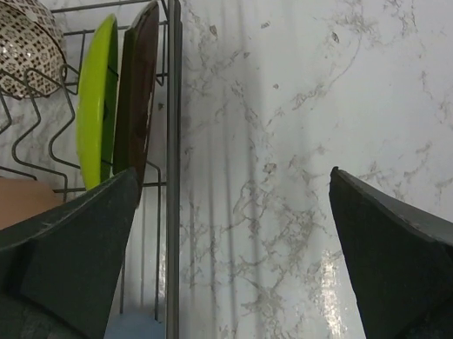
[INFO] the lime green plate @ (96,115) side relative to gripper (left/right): Left
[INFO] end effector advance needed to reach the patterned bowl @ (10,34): 215 mm
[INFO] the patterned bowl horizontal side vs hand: Left
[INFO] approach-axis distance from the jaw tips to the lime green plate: 60 mm
